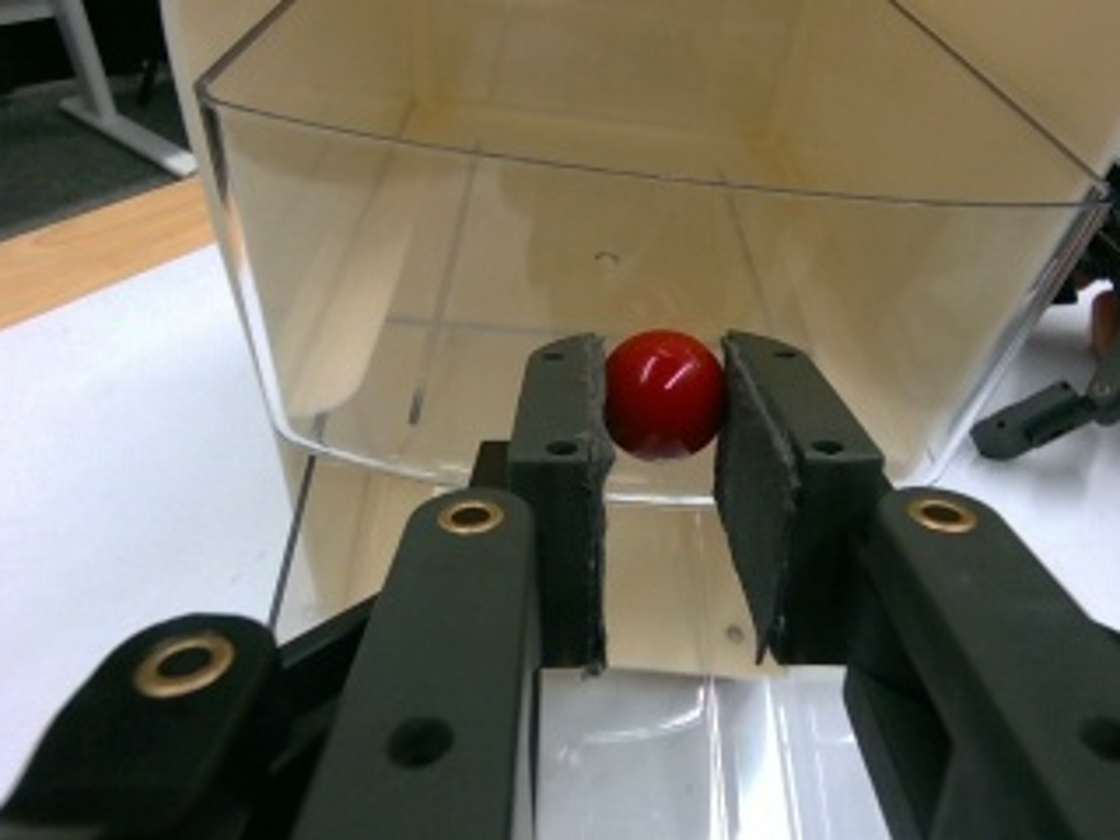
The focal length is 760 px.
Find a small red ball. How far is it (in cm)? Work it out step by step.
Position in the image: (663, 372)
Edge pixels: (665, 330), (665, 456)
Apparent span = 456 - 330 = 126 px
Physical span: about 1.8 cm
Depth = focal length * physical span / apparent span = 760 * 1.8 / 126 = 10.9 cm
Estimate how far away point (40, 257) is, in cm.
36.2
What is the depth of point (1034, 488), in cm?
30.7
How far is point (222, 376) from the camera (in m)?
0.292
